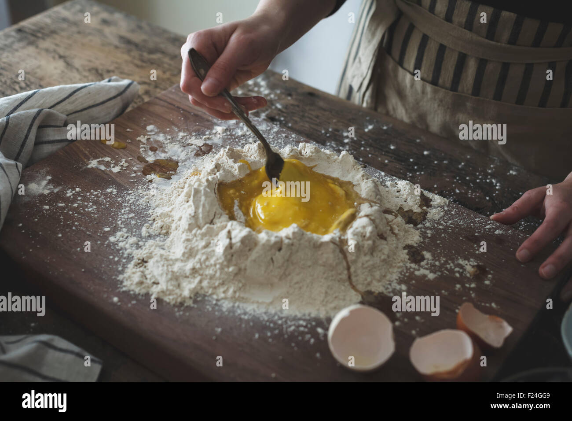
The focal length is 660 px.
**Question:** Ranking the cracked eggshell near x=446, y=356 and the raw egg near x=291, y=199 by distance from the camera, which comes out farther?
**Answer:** The raw egg

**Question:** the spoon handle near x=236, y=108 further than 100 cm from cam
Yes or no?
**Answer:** No

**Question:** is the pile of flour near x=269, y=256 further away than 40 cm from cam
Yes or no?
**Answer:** Yes

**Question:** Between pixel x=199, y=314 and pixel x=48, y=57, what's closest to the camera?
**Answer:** Pixel x=199, y=314

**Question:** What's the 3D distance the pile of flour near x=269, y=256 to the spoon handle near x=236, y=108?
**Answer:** 13.7 cm

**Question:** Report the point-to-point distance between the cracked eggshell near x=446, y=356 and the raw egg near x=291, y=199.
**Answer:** 17.4 cm

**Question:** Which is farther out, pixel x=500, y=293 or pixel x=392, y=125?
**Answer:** Pixel x=392, y=125

